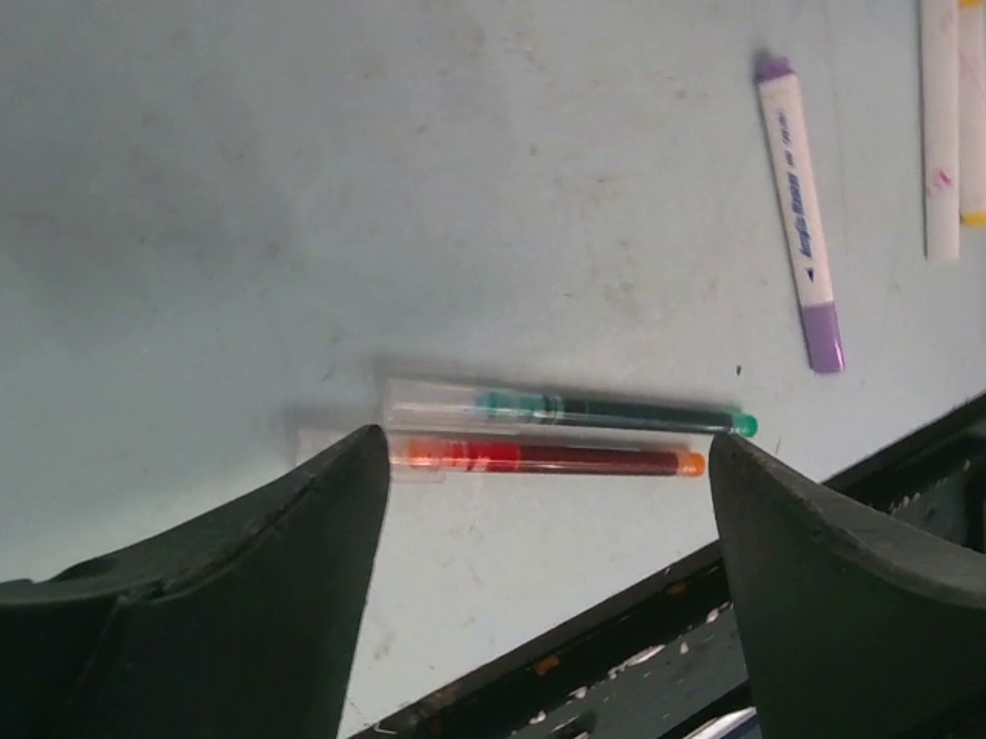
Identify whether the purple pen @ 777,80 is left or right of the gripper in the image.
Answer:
Right.
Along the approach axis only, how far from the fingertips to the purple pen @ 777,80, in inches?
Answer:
Approx. 5.9 inches.
